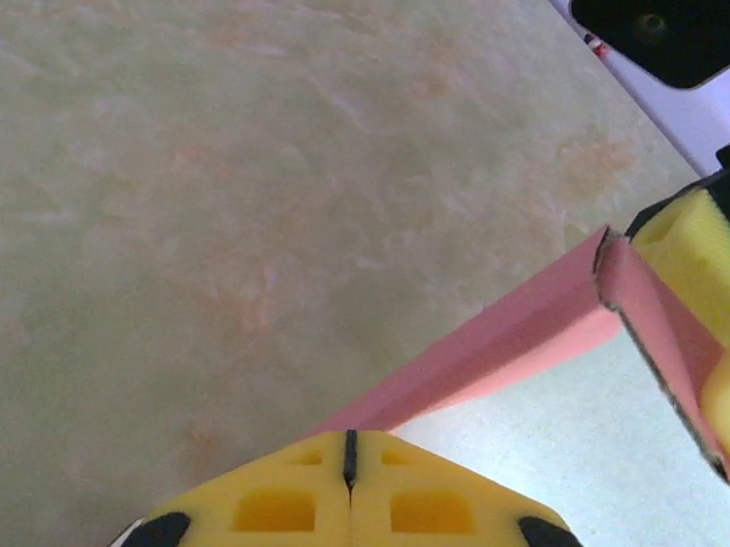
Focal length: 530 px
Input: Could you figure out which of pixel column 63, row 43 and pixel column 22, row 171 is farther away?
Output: pixel column 63, row 43
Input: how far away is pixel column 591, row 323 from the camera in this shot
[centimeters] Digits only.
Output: 8.3
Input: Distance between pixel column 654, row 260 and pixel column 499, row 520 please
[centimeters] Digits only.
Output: 9.0
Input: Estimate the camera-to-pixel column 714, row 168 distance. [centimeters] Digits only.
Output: 61.8
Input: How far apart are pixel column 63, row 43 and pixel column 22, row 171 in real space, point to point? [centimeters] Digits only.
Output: 6.8
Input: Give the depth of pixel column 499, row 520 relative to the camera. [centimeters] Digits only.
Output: 6.3
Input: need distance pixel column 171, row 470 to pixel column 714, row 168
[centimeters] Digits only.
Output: 68.1
